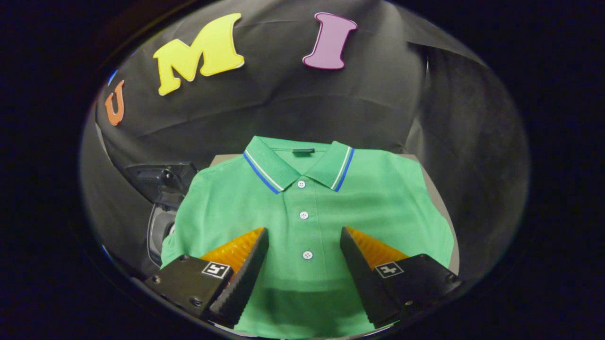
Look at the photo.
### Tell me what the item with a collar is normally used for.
Wearing on the upper body

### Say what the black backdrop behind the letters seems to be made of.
It seems to be made of fabric.

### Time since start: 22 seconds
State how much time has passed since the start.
22 seconds

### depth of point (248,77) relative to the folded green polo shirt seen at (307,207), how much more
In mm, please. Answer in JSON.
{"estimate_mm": 218}

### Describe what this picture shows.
A green polo shirt with a striped collar lies in front of two gripper fingers, with colorful letters on a black cloth behind it.

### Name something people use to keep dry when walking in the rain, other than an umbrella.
A raincoat

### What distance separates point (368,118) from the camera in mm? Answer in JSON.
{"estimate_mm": 461}

